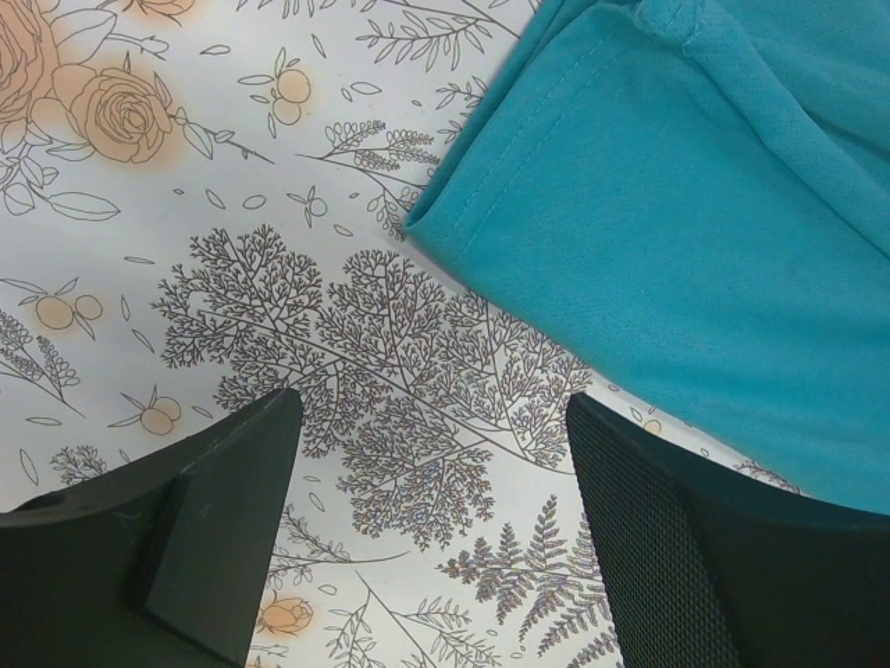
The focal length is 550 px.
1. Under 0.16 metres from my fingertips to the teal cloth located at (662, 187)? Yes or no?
Yes.
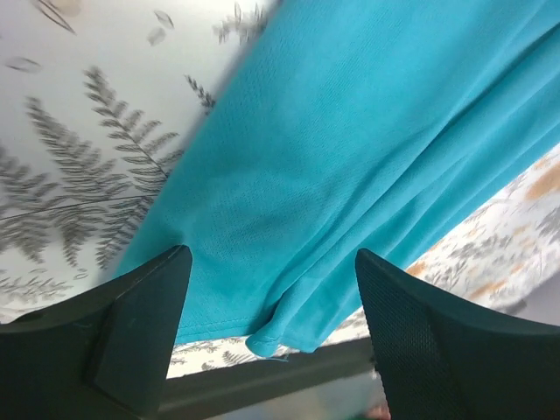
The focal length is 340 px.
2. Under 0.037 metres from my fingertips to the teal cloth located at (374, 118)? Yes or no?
No.
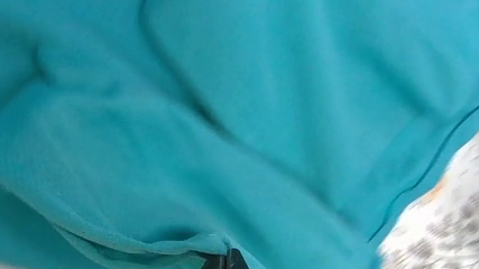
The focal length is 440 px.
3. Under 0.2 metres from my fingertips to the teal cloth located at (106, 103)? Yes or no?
Yes.
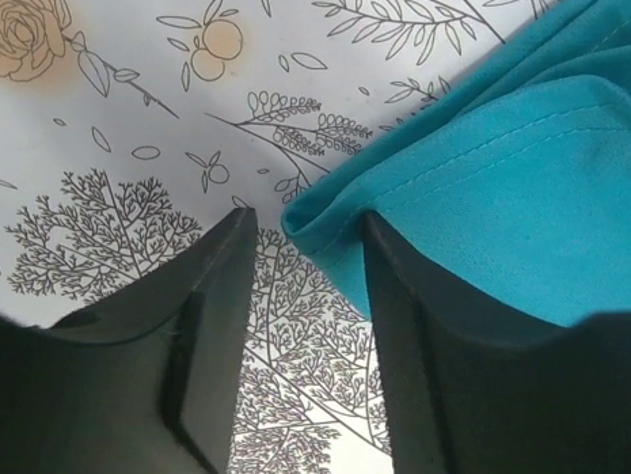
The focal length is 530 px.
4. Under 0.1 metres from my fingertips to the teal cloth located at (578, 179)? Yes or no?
Yes.
